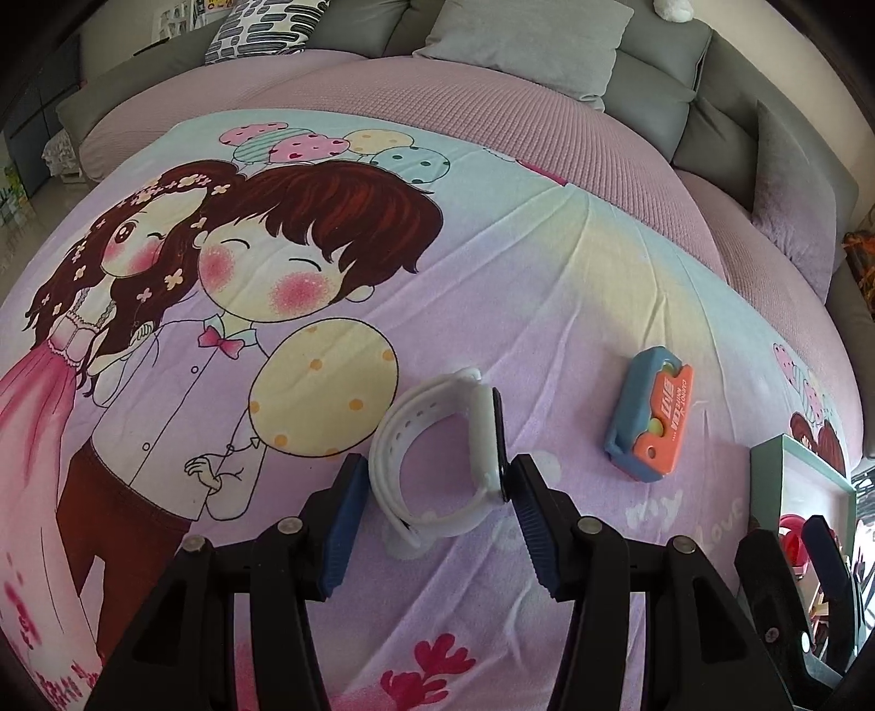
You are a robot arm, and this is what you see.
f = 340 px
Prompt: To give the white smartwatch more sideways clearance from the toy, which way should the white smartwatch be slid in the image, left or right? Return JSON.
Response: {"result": "left"}

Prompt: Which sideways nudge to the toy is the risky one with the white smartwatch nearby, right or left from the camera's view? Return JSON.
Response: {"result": "left"}

